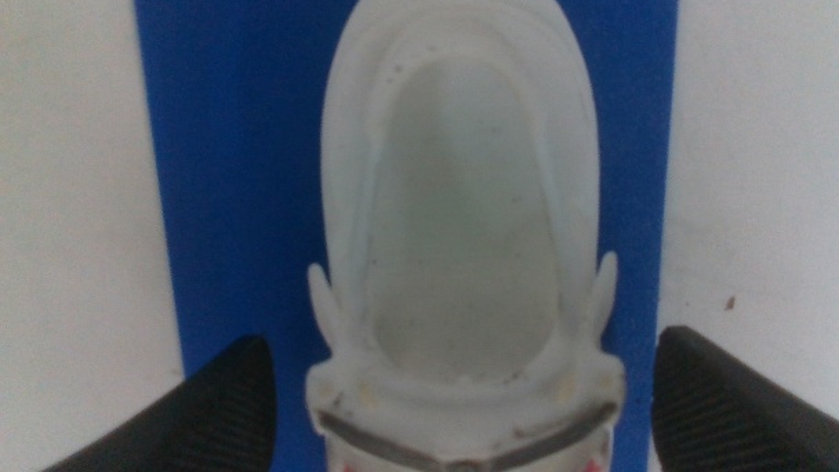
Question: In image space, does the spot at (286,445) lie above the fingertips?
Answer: no

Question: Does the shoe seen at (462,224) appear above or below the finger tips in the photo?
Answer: above

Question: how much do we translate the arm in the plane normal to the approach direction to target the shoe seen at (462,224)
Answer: 0.0 in left, then 0.9 in up

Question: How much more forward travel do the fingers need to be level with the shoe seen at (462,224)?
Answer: 0.8 in

